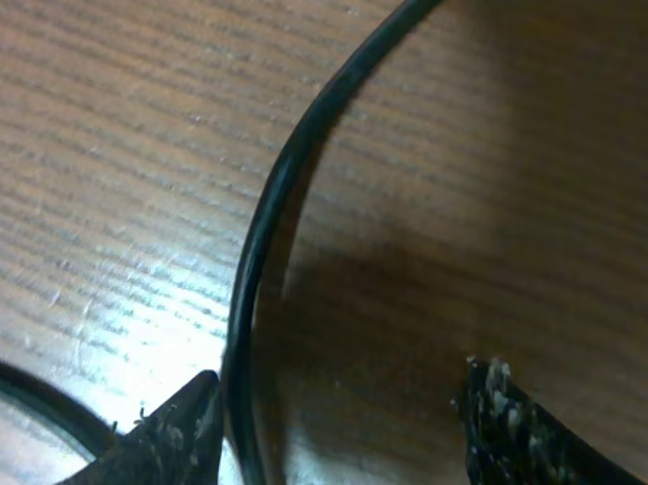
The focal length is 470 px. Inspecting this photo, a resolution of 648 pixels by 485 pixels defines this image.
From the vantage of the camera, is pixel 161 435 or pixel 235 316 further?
pixel 235 316

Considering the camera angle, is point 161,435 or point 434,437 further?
point 434,437

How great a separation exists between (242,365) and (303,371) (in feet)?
0.04

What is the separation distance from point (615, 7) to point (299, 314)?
0.09 m

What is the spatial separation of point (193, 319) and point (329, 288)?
29 mm

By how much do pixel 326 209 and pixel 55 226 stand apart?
0.188ft

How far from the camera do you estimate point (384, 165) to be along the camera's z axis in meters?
0.09

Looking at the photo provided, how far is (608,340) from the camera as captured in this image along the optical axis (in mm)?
92

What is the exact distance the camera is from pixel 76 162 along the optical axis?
9.8cm

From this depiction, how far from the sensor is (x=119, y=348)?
9.9 cm

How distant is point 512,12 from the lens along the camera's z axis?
0.297 ft

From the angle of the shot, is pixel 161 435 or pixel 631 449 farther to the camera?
pixel 631 449

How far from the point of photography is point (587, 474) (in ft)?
0.18

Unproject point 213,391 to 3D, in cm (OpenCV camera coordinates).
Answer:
(-2.2, 2.9, 9.3)

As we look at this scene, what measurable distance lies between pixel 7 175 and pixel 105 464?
0.07 meters

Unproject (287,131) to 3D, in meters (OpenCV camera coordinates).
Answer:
(-0.007, -0.022, 0.095)

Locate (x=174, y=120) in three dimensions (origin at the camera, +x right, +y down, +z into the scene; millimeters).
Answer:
(-30, -25, 96)

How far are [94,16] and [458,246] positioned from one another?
3.45 inches

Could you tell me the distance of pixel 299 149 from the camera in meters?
0.09

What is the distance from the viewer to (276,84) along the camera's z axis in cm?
9.5

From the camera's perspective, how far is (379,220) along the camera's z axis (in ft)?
0.31
